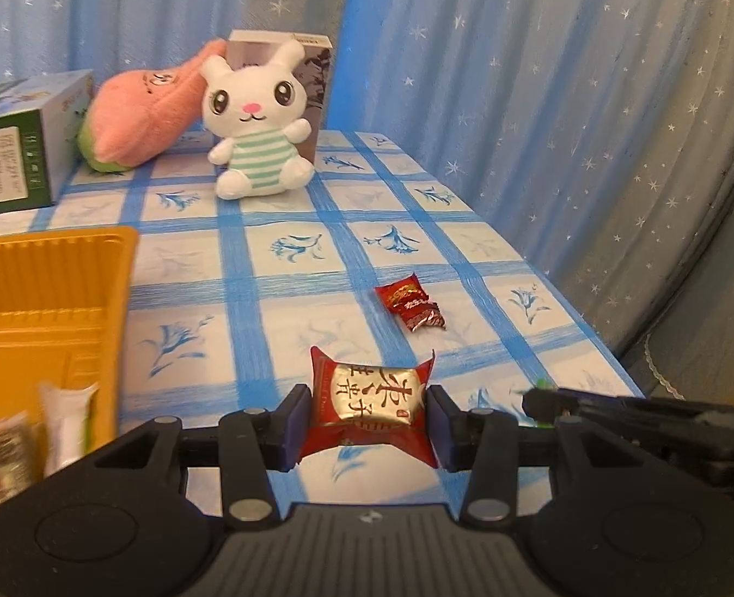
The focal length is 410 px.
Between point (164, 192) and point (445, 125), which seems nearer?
point (164, 192)

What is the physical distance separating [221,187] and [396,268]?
0.706 feet

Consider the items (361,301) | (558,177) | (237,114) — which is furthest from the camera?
(558,177)

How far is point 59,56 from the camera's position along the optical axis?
508 millimetres

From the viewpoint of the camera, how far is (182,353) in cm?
28.6

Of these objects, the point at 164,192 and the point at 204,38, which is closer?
the point at 164,192

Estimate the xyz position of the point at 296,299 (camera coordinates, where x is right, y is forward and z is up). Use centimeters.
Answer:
(-6.2, 35.5, -0.1)

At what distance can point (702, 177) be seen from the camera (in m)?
0.805

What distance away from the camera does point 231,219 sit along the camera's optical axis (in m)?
0.423

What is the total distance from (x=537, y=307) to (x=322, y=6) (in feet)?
1.904

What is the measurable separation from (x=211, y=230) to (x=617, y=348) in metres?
1.323

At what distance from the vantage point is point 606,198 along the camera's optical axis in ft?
3.041

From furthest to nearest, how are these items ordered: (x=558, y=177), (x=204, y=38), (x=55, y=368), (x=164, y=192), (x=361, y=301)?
(x=558, y=177) → (x=204, y=38) → (x=164, y=192) → (x=361, y=301) → (x=55, y=368)

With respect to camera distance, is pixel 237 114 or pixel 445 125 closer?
pixel 237 114

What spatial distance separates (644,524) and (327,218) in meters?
0.445

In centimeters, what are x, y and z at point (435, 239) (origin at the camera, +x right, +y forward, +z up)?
(8.2, 47.5, 7.0)

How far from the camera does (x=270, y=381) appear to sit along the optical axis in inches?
11.28

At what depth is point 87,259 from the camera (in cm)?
27.1

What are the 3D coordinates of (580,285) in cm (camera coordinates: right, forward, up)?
(66.8, 115.1, 4.0)

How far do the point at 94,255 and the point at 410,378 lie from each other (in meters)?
0.271

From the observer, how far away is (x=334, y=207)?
486mm

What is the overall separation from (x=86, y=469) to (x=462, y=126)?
2.704ft

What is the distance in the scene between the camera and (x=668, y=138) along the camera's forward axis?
0.802m
